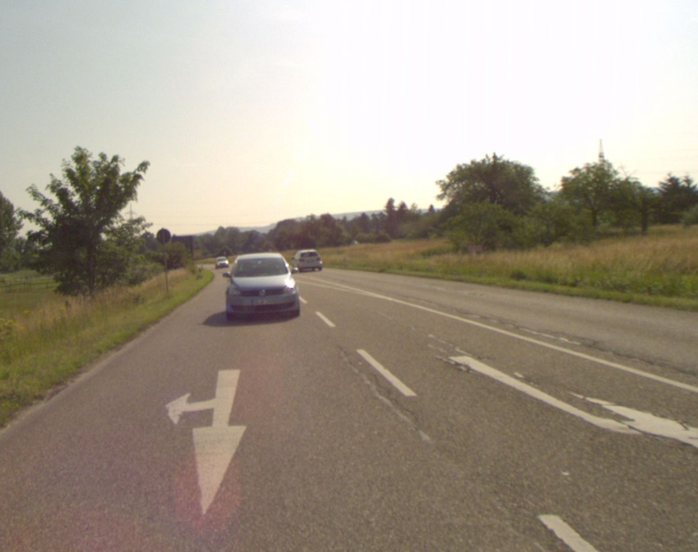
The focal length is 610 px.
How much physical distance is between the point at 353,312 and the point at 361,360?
6833 millimetres

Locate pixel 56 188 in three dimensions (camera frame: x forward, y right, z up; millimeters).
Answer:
(22614, -11758, 3487)

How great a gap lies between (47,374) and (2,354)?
2.95 metres

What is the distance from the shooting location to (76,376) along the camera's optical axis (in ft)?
27.6

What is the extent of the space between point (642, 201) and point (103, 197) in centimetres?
5080

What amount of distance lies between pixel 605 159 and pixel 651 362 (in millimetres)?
67236

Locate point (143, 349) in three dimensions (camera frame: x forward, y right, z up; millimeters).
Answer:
(11096, -3953, -1386)

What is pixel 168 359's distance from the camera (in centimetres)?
991

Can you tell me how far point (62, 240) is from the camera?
22.1 metres

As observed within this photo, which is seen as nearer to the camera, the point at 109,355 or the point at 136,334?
the point at 109,355

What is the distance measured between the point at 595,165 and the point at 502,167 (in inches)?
404

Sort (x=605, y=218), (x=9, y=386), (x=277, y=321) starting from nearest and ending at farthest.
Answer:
(x=9, y=386) → (x=277, y=321) → (x=605, y=218)

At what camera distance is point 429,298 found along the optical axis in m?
18.9

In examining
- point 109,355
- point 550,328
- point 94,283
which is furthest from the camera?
point 94,283

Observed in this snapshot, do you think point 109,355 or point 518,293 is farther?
point 518,293

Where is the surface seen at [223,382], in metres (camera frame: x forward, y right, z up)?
(7.95, -1.73, -1.40)

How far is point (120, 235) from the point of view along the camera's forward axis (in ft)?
78.5

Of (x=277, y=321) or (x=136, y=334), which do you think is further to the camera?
(x=277, y=321)

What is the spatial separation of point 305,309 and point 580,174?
58340 millimetres

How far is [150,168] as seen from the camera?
23.8 meters

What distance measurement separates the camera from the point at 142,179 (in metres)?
23.4

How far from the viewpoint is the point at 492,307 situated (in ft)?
52.5

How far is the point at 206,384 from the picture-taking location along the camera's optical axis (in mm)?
7839
